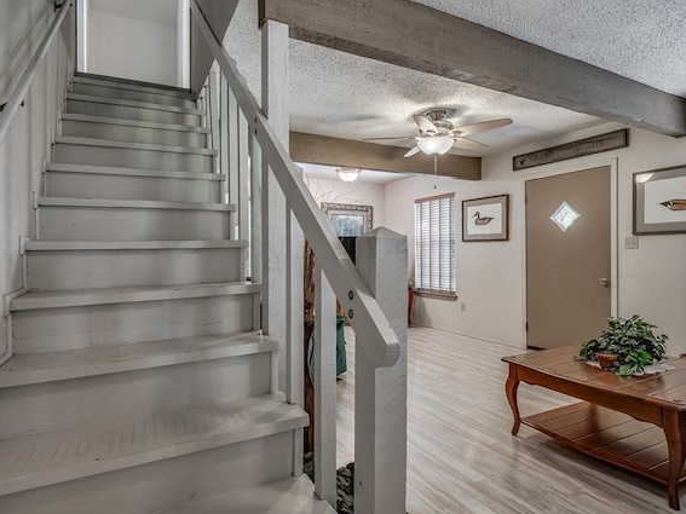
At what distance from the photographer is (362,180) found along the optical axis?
7.25 metres

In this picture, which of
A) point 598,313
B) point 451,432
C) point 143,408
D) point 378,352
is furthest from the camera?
point 598,313

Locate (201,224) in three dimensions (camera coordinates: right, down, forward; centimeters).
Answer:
(-70, -16, 200)

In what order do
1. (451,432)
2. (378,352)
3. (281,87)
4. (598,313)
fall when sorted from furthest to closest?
(598,313), (451,432), (281,87), (378,352)

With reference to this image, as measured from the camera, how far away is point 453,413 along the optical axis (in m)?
3.02

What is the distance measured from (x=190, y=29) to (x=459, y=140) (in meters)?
2.64

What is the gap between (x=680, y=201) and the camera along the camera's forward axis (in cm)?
363

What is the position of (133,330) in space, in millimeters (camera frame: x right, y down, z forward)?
(-743, 262, 1424)

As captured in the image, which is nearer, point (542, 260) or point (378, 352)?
point (378, 352)

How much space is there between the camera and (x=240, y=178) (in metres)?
2.15

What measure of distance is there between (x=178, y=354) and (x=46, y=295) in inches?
21.5

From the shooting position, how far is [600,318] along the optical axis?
426 centimetres

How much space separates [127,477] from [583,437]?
2429mm

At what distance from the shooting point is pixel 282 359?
1.47 m

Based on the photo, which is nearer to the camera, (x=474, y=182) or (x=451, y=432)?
(x=451, y=432)

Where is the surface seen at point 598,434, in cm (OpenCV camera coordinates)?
(149, 104, 245)

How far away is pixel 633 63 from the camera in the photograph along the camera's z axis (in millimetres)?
2852

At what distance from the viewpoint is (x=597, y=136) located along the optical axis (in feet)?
13.9

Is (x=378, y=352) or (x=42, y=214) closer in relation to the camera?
(x=378, y=352)

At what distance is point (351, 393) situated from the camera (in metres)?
3.42

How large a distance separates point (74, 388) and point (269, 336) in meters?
0.60

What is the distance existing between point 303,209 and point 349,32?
1.41m

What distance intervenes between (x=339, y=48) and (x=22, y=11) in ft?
4.40
